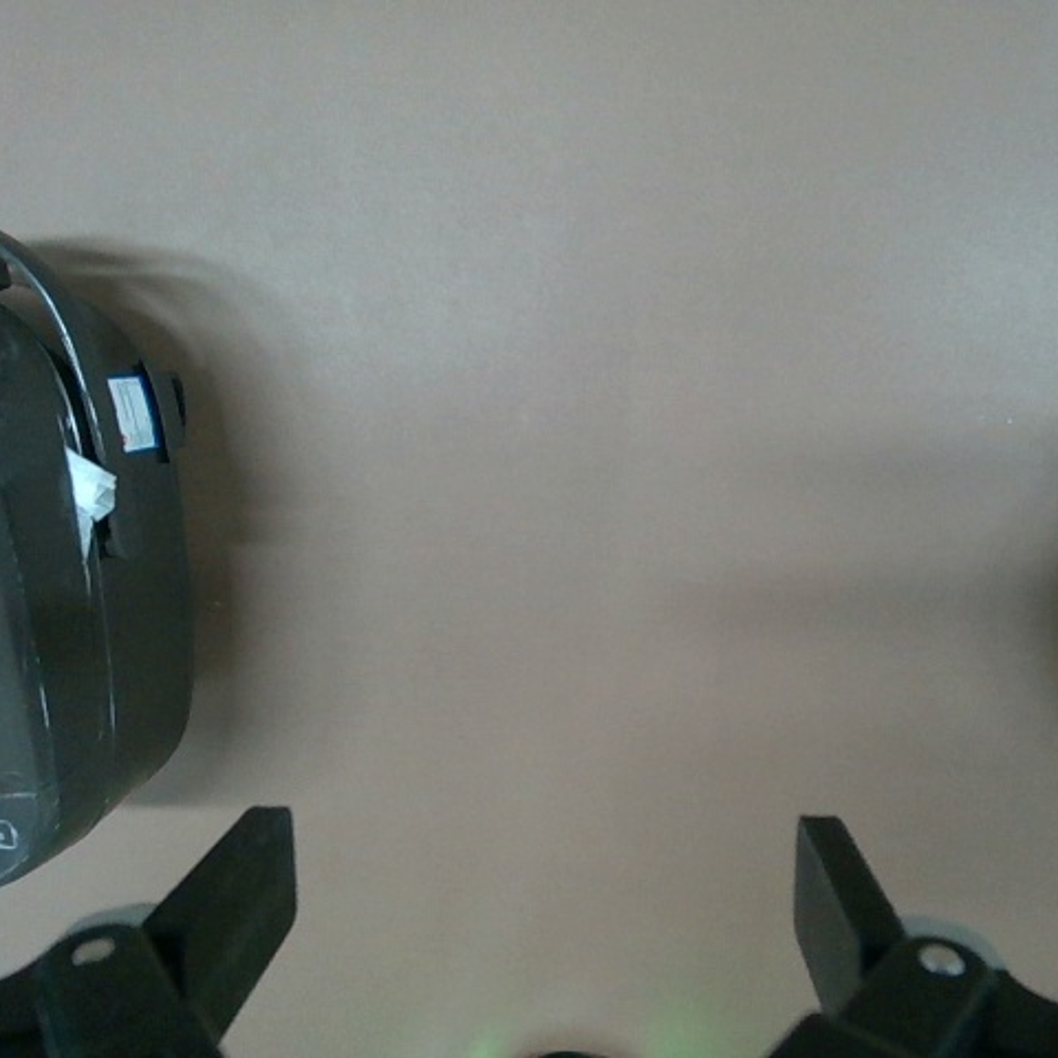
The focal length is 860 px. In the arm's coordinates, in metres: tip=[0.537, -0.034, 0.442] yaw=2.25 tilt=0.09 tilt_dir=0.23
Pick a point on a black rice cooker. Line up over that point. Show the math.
Black rice cooker: pixel (9, 618)
Going straight down, the gripper lands at: (611, 518)
Gap right in the image ≈ -0.303 m
Gap up in the image ≈ -0.020 m
Image right, in the arm's axes = (cos(yaw), sin(yaw)) = (cos(2.25), sin(2.25)) = (-0.628, 0.778)
Image up, in the arm's axes = (-sin(yaw), cos(yaw)) = (-0.778, -0.628)
Move = gap right × image right + gap up × image up = -0.303 × (-0.628, 0.778) + (-0.020) × (-0.778, -0.628) = (0.206, -0.223) m
New position = tip + move = (0.537, -0.034) + (0.206, -0.223) = (0.743, -0.257) m
Length of the move = √(0.206² + (-0.223)²) = 0.304 m
Lined up already (within 0.02 m)? 0.304 ≥ 0.02, so no
